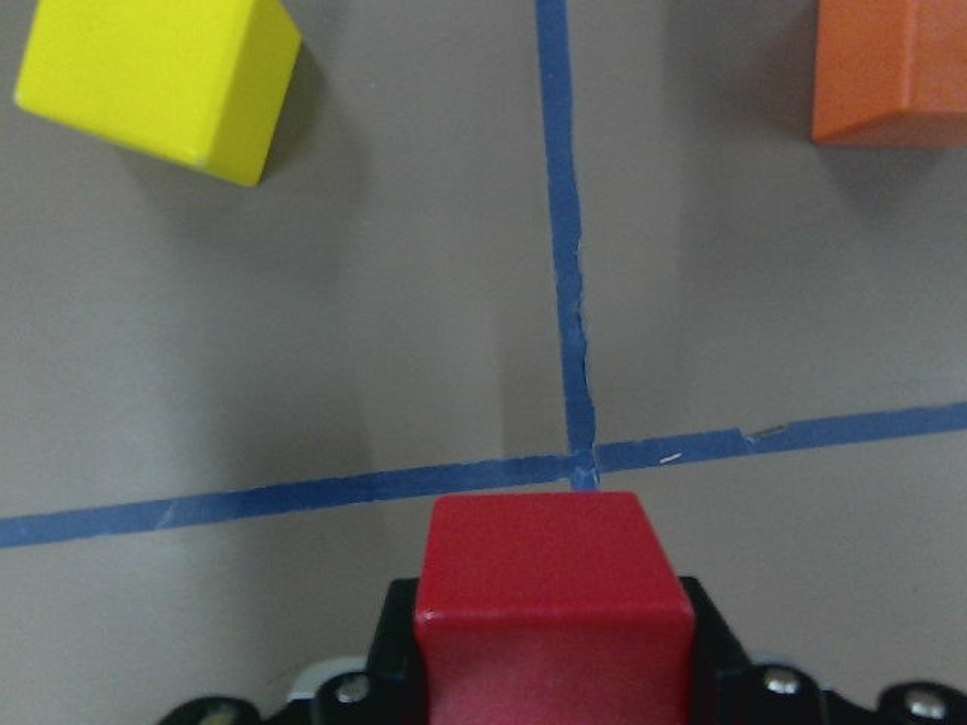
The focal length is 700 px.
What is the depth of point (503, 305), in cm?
20.9
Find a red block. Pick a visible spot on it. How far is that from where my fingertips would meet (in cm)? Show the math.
Where the fingertips would meet: pixel (541, 615), depth ~ 16.0 cm
Red block: pixel (555, 620), depth ~ 12.7 cm
Ahead = object depth - fingertip depth = 12.7 - 16.0 = -3.3 cm
Right of the fingertips ~ 0.0 cm
Down from the fingertips ~ -1.1 cm
Total distance = sqrt(ahead**2 + right**2 + down**2) = sqrt((-3.3)**2 + 0.0**2 + (-1.1)**2) = 3.5 cm
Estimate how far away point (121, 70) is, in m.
0.15
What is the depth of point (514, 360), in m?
0.21
